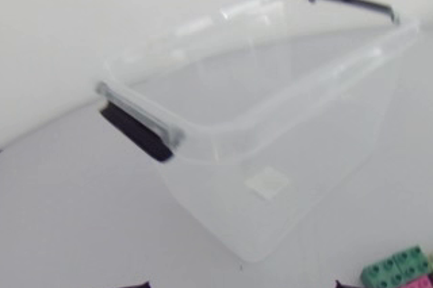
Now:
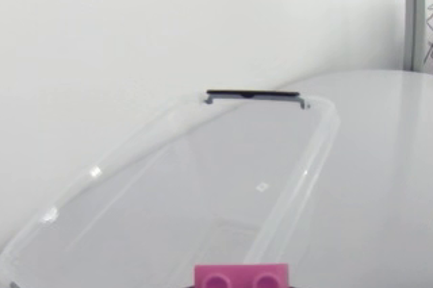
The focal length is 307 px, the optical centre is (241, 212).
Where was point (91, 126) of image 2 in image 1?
[199, 13]
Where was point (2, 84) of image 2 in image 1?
out of view
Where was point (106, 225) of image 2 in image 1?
[196, 71]
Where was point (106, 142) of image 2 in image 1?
[210, 31]
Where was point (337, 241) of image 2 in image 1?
[400, 159]
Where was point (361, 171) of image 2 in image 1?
out of view
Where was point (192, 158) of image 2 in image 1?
[287, 47]
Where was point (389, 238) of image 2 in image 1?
out of view
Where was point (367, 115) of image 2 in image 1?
out of view
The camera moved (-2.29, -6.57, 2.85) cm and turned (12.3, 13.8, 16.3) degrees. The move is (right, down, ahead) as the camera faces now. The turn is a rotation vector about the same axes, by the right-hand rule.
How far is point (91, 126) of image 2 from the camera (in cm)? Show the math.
Match in image 1: (199, 13)
Lens distortion: too large to triangulate
Estimated depth ≈ 50.5 cm
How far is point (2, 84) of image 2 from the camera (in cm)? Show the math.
Match in image 1: out of view, so can't triangulate
Estimated depth ≈ 35.2 cm
